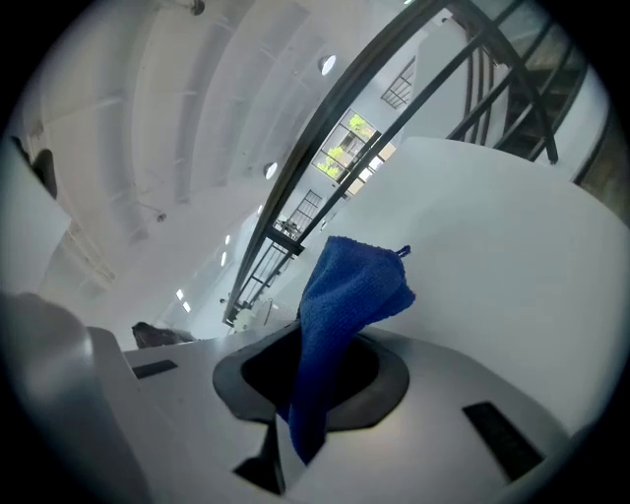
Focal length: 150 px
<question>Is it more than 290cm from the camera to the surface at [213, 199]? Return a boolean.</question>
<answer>true</answer>
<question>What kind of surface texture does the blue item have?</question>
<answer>Soft and fuzzy, like terry towelling</answer>
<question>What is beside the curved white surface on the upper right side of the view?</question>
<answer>A dark metal railing is next to it.</answer>
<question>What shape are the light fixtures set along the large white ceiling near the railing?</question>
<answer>They look round.</answer>
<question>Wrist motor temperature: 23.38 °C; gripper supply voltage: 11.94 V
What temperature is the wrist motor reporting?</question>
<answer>23.38 °C</answer>
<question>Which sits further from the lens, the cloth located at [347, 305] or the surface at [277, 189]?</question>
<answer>The surface at [277, 189], by depth.</answer>
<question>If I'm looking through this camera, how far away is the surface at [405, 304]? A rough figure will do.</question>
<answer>About 8cm from the camera.</answer>
